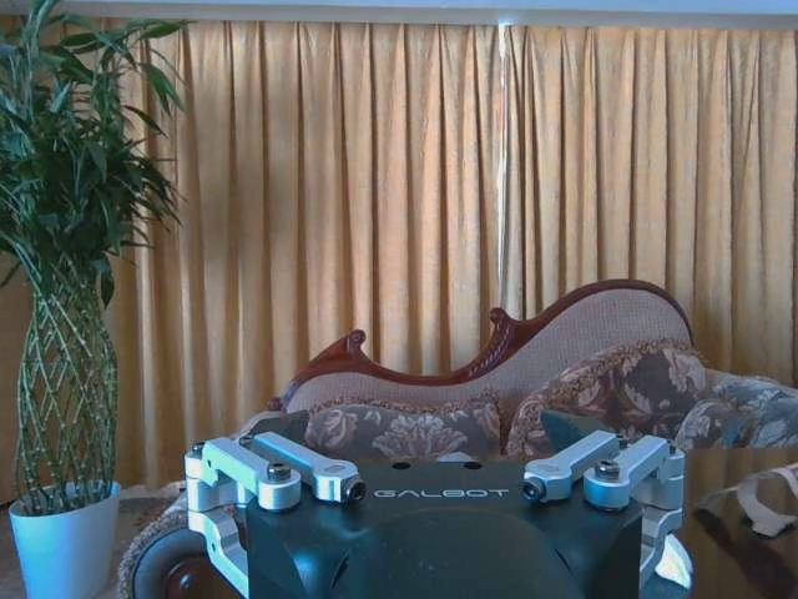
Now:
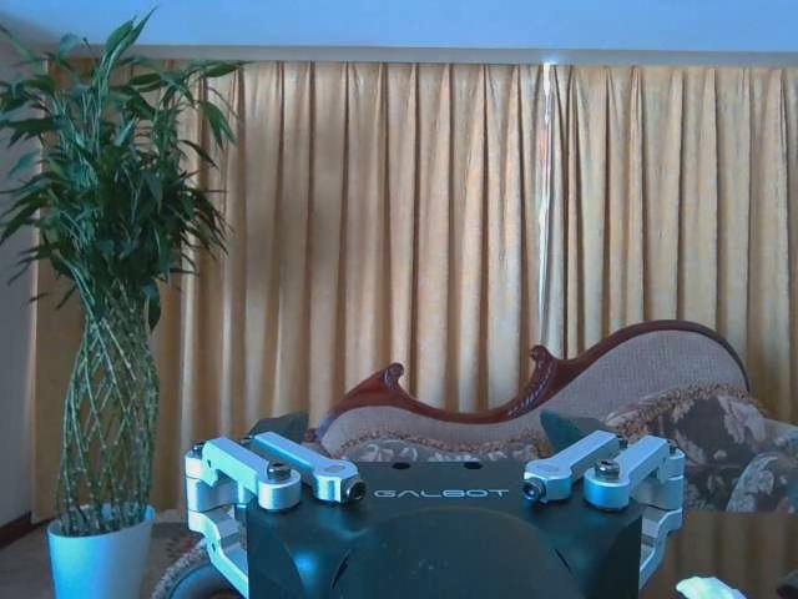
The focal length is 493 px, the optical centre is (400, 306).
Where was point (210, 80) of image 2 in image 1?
[151, 41]
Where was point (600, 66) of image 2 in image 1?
[554, 27]
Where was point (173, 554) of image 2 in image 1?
[143, 528]
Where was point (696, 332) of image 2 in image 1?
[646, 290]
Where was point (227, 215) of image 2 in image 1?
[179, 185]
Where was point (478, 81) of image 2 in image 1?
[433, 43]
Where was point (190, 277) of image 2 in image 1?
[143, 250]
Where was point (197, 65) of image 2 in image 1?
[136, 24]
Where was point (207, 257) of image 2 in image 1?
[160, 229]
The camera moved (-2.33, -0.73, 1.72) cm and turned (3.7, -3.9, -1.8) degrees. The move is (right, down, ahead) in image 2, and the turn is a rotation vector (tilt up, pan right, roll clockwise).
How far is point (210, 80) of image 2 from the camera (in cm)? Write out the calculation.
Match in image 1: (151, 41)
Lens distortion: small
Without the rotation = (151, 41) rotated by (-3.7, 3.9, 1.8) degrees = (206, 81)
Shift in x = 206 - 210 = -4 px, too small to triangulate
Depth by eye ~ 245.2 cm
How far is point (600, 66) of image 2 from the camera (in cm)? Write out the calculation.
Match in image 1: (554, 27)
Lens distortion: small
Without the rotation = (554, 27) rotated by (-3.7, 3.9, 1.8) degrees = (594, 67)
Shift in x = 594 - 600 = -6 px, too small to triangulate
Depth by eye ~ 249.3 cm
